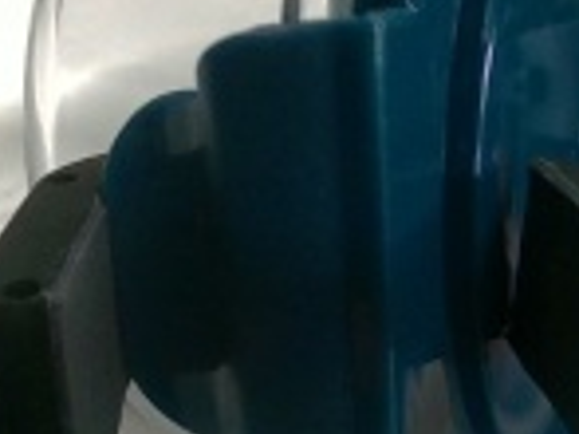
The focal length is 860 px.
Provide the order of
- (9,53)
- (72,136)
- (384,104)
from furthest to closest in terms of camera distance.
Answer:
(9,53) → (72,136) → (384,104)

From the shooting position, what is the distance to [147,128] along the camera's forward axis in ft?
0.333

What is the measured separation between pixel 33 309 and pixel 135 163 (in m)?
0.029

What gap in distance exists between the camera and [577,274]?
97mm

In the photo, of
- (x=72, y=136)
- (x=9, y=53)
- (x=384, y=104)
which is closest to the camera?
(x=384, y=104)

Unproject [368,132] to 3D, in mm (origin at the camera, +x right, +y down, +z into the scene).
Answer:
(8, -9, 89)

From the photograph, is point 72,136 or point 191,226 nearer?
point 191,226

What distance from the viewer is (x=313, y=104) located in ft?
0.296

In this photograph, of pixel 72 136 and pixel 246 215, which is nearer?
pixel 246 215

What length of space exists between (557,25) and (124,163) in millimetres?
75

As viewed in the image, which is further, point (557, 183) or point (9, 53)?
point (9, 53)

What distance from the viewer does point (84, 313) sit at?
0.088m

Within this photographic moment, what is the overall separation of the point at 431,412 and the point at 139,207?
44 millimetres

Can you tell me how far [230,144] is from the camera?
9.3cm

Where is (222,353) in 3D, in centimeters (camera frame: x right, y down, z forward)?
(-0.8, 1.7, 10.4)

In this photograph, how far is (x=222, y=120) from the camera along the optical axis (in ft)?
0.306

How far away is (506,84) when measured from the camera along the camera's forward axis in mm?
113

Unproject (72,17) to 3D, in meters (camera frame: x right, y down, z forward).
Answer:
(-0.046, -0.042, 0.183)

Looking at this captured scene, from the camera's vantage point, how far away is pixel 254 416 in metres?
0.102

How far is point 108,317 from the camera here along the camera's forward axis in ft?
0.325

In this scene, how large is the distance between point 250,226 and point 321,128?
14 mm

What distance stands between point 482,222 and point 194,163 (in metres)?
0.035
